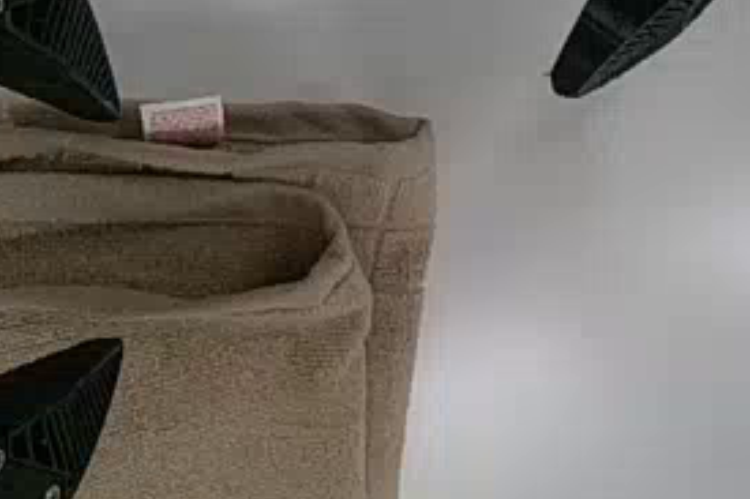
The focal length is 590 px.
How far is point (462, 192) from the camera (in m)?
0.301
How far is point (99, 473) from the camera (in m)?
0.233
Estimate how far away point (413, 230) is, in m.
0.249
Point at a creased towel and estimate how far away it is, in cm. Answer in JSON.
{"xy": [4, 156], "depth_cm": 19.6}
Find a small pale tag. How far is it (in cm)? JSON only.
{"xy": [178, 124], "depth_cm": 21.5}
